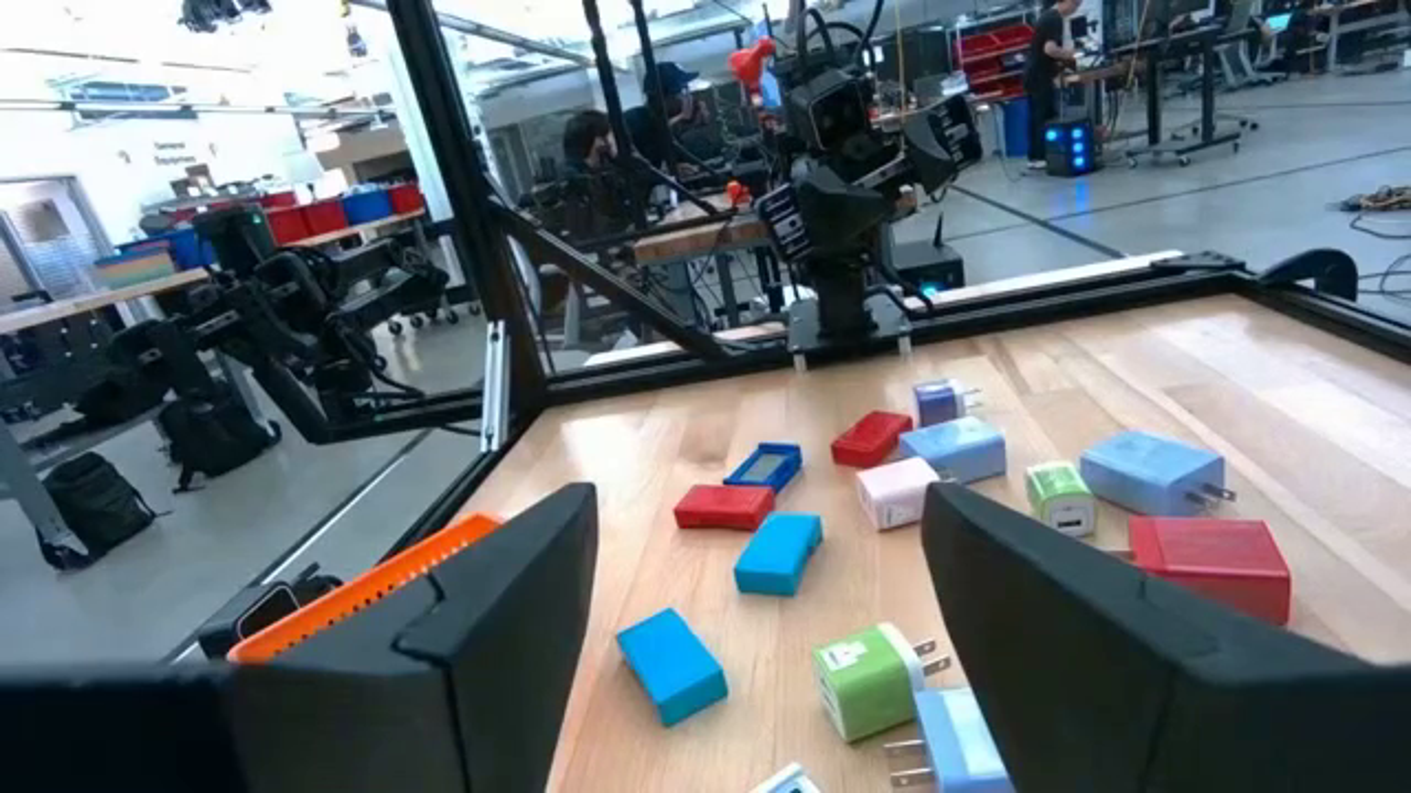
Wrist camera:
If I drag the red block at [1213, 553] straight away from the blue block at [673, 664], which way does it move in the image, left or right?
right
Moving the red block at [1213, 553] which way, left or right, would make it less off-centre in the picture?
left
